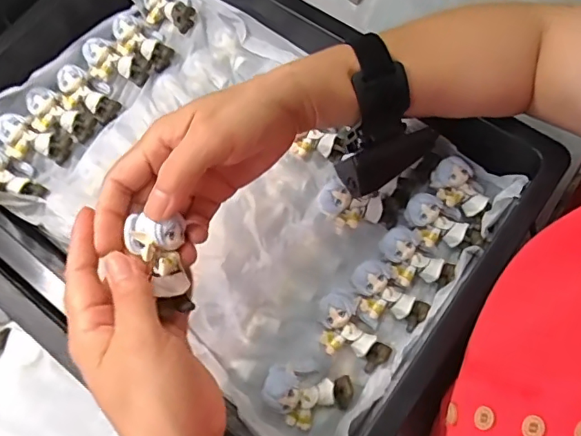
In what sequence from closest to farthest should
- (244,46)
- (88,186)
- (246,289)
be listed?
(246,289), (88,186), (244,46)

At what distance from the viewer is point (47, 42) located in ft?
1.623

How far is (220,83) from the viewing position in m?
0.493

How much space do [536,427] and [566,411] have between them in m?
0.017

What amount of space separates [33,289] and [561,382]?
33.3cm

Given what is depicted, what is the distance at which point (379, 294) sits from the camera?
388 mm

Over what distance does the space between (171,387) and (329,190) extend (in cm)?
21.5

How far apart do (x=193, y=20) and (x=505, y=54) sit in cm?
31.4

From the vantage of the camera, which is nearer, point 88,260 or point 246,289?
point 88,260

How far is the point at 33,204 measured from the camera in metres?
0.456

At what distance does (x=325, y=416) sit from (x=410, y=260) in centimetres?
13.3

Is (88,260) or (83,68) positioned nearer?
(88,260)

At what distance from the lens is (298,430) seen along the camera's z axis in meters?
0.367

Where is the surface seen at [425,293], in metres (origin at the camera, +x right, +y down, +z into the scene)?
(0.109, 0.060, 0.403)

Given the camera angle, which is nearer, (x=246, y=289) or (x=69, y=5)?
(x=246, y=289)

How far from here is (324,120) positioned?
1.099ft

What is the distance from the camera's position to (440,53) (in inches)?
12.92

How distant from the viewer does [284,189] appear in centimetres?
44.7

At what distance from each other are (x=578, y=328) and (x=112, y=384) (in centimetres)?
21.8

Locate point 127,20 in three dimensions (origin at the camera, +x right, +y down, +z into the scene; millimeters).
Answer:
(-156, -189, 494)

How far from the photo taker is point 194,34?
50.5cm

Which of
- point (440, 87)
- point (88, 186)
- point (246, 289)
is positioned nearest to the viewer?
point (440, 87)

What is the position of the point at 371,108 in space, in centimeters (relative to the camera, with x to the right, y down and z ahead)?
(5.4, -7.3, 33.3)
